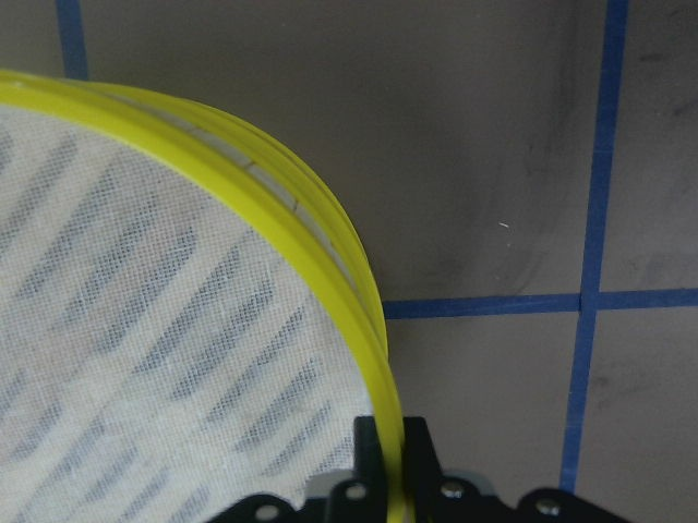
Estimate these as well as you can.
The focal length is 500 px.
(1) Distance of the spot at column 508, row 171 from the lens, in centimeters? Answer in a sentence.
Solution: In this image, the depth of the spot at column 508, row 171 is roughly 24.2cm.
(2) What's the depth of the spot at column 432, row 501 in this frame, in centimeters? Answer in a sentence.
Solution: The camera sees the spot at column 432, row 501 at a depth of 11.0cm.
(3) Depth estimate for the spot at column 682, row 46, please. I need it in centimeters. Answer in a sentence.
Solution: The spot at column 682, row 46 is at a depth of 23.2cm.
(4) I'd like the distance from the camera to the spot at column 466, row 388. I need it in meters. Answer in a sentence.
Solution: In this image, the depth of the spot at column 466, row 388 is roughly 0.272m.
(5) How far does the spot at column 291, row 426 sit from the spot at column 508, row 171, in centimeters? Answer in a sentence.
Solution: The direct distance between the spot at column 508, row 171 and the spot at column 291, row 426 works out to 15.5cm.
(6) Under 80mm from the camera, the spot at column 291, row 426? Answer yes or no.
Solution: No
